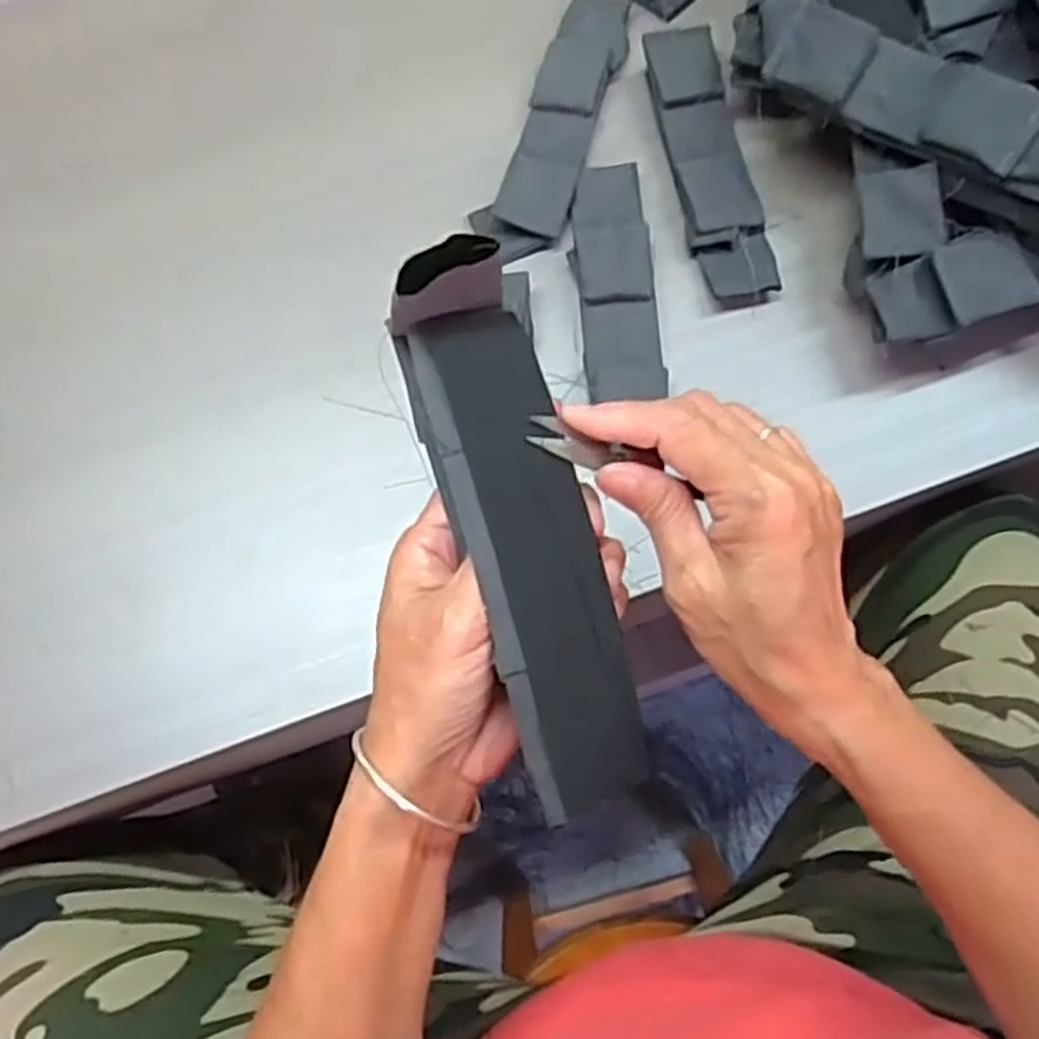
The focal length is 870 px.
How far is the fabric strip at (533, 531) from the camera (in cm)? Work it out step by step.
Edges: (431, 246), (609, 797)
Real size ≈ 20.6 cm
Size in the image = √((609 − 431)² + (797 − 246)²) = 579 px
Depth = focal length × real size ÷ size in the image = 870 × 20.6 ÷ 579 = 31.0 cm
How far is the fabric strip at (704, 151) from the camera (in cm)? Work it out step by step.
Edges: (674, 29), (747, 306)
Real size ≈ 18.4 cm
Size in the image = √((747 − 674)² + (306 − 29)²) = 286 px
Depth = focal length × real size ÷ size in the image = 870 × 18.4 ÷ 286 = 56.0 cm
